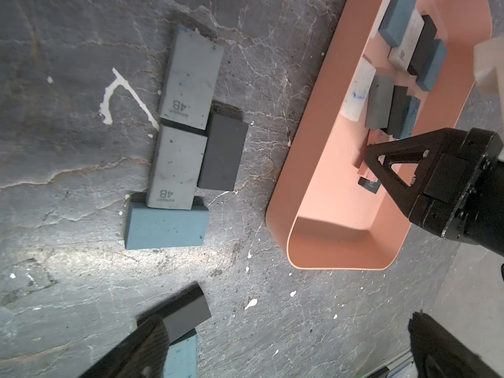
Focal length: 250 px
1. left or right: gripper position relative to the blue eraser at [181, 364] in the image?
right
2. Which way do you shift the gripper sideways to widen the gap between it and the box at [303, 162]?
left
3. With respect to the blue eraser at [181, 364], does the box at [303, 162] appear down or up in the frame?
up
